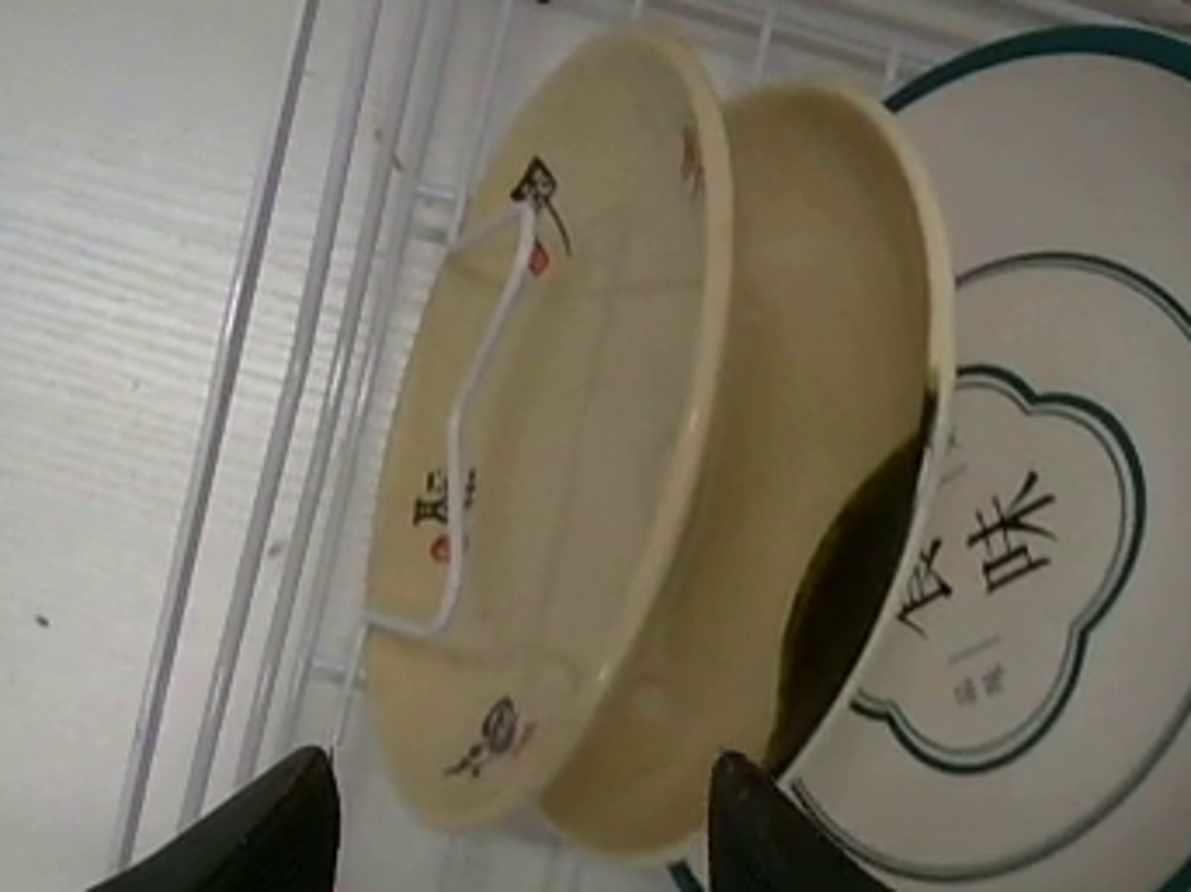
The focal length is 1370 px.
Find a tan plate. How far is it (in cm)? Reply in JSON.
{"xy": [505, 591], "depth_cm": 27.7}
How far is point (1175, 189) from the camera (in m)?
0.215
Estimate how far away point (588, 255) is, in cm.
26.6
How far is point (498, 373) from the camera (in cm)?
29.6
